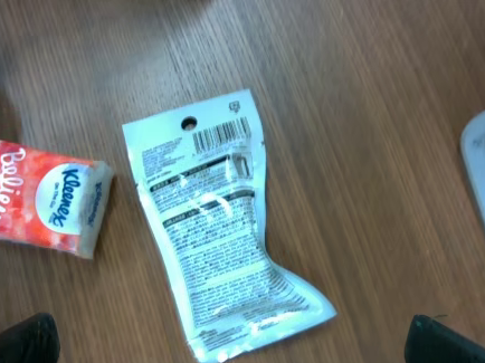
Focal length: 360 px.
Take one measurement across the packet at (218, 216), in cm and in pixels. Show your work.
Physical size ≈ 14.2 cm
Opposite edges: (177, 109), (267, 343)
Size in pixels = √((267 − 177)² + (343 − 109)²) = 251 px
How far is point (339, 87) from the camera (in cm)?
22.2
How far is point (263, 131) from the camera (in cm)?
21.7
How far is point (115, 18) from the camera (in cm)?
22.7
